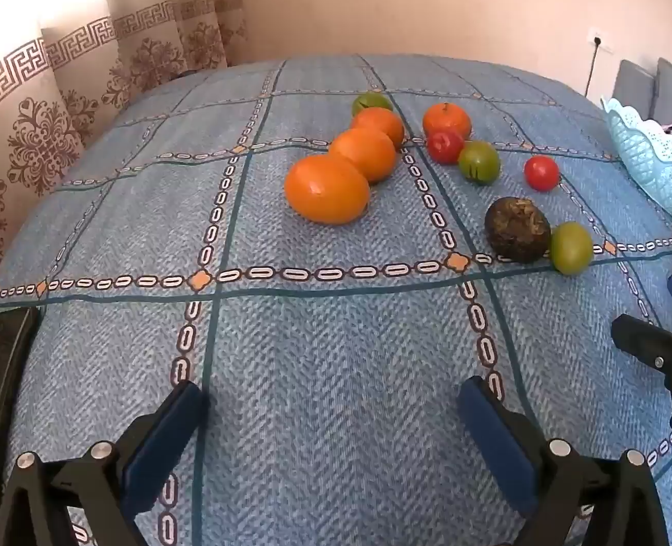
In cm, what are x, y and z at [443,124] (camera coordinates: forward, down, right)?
(21.3, -11.4, 8.2)

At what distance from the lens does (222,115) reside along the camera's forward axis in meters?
0.281

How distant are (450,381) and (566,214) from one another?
0.158 metres

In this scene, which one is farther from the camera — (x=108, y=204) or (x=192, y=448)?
(x=108, y=204)

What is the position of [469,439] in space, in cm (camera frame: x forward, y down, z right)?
(9.5, 5.9, 4.9)

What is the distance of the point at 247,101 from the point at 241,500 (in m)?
0.351

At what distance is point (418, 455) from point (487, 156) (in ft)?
0.584

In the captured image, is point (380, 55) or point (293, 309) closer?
point (293, 309)

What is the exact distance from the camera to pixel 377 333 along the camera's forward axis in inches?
4.98

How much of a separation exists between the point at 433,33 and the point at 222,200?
1215 millimetres

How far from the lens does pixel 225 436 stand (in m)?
0.097

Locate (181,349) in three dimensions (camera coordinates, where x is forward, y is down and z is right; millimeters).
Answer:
(119, 31, -65)

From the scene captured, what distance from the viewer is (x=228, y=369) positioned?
0.374 feet

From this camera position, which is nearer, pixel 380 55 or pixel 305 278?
pixel 305 278

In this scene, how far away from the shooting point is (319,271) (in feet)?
0.484

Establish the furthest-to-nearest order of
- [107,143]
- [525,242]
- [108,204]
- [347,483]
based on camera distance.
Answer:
[107,143] > [108,204] > [525,242] > [347,483]

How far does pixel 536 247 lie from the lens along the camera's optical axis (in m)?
0.138

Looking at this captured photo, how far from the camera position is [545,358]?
0.113 m

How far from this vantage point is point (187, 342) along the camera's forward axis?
12.1 cm

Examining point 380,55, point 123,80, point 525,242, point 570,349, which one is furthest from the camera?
point 380,55

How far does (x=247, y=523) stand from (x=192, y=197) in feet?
0.609

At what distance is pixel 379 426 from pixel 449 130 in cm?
19.9

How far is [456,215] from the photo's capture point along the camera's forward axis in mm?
172
